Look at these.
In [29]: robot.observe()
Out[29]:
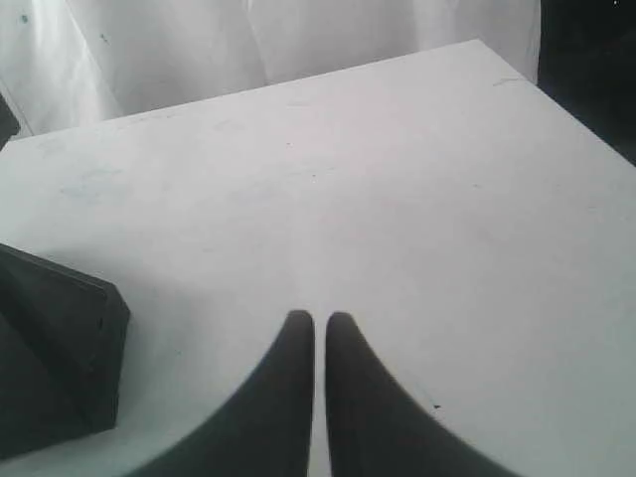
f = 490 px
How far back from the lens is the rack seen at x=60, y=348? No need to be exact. About 0.27 m
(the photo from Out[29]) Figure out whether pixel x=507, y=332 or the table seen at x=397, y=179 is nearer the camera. Pixel x=507, y=332
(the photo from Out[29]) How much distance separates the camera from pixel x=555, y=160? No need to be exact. About 0.40 m
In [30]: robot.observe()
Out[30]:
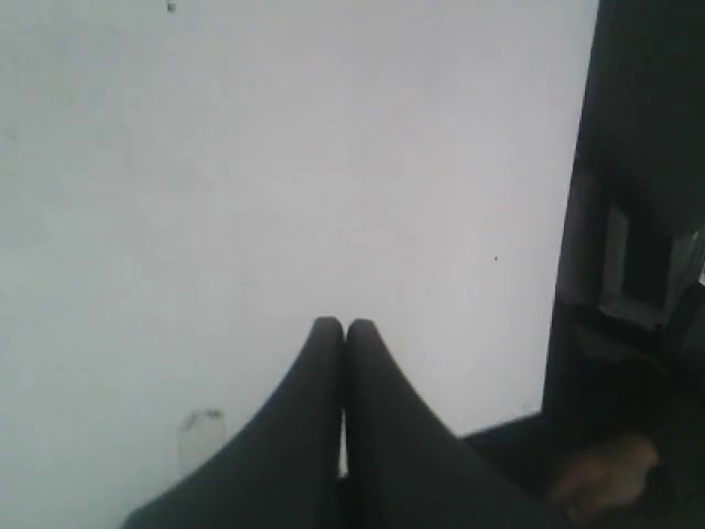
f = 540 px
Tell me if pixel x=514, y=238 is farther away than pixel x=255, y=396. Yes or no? Yes
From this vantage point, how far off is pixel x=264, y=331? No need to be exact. About 0.24 m
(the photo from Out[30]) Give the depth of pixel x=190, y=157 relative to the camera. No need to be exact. About 0.21 m
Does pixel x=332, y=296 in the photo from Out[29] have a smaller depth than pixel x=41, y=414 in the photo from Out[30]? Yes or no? No
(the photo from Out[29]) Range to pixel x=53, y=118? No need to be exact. About 0.77 m
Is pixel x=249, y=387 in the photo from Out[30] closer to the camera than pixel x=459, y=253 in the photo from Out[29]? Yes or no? Yes
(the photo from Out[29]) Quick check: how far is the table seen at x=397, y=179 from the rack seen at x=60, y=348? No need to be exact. About 0.28 m
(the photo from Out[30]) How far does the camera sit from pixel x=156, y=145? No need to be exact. About 0.21 m
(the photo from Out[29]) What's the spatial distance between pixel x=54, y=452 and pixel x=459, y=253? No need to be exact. About 0.28 m
